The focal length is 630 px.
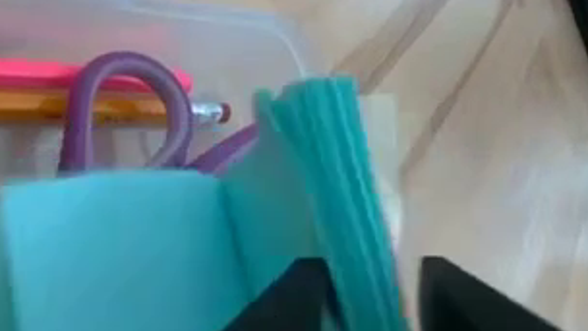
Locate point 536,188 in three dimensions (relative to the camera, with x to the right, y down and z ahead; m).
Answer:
(0.180, 0.017, 0.457)

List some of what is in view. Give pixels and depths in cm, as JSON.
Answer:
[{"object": "scissors", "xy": [130, 99], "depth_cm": 18.4}]

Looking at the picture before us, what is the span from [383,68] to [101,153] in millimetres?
176

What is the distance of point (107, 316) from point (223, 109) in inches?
4.38

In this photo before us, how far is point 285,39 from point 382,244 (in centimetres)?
17.2

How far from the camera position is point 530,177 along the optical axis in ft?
1.481

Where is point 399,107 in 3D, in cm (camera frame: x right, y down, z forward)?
(5.4, -3.0, 32.0)

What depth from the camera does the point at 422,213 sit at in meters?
0.317

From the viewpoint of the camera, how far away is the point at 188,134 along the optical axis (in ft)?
0.576

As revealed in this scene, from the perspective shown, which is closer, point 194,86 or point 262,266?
point 262,266

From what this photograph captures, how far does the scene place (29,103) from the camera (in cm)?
16.0

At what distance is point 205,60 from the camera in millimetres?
220

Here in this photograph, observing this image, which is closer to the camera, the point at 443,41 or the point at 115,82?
the point at 115,82

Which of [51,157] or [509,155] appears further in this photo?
[509,155]

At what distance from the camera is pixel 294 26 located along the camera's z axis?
264 millimetres

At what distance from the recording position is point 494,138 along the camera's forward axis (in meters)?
0.410

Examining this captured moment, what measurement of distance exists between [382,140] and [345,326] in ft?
0.693

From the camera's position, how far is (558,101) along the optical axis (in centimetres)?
53.7
